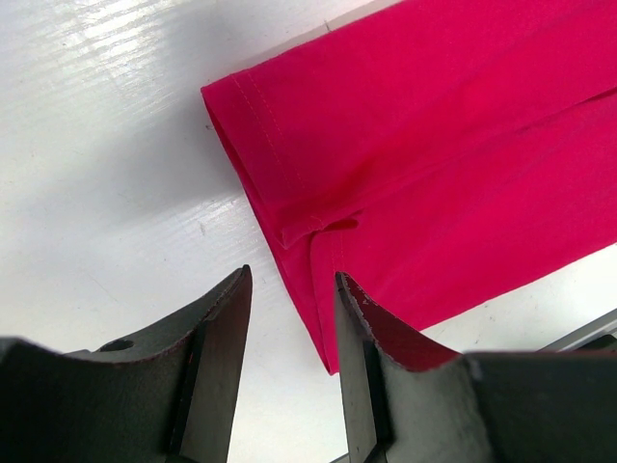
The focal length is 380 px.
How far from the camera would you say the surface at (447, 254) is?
9.8 inches
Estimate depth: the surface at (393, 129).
7.7 inches
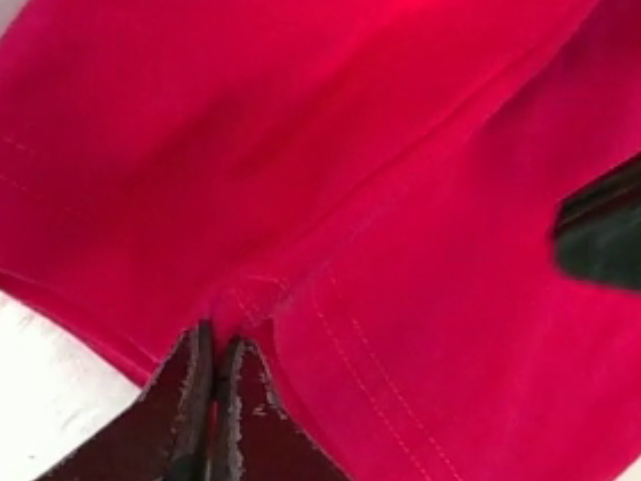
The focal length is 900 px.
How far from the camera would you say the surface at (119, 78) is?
6.6 inches
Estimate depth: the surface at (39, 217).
6.6 inches
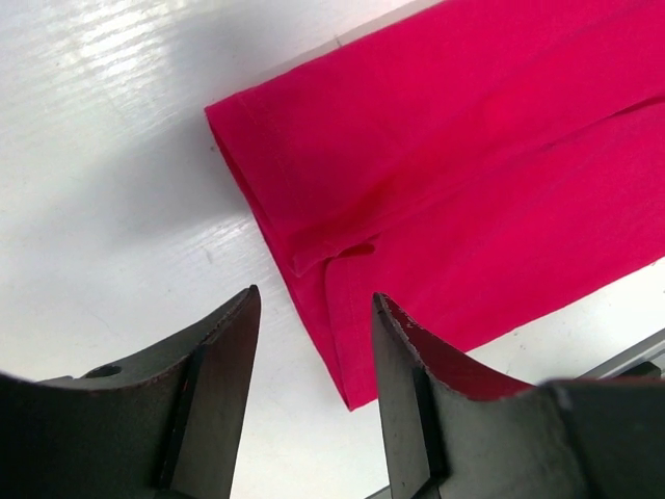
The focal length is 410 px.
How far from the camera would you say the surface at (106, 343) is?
8.1 inches
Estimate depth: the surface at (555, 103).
8.3 inches
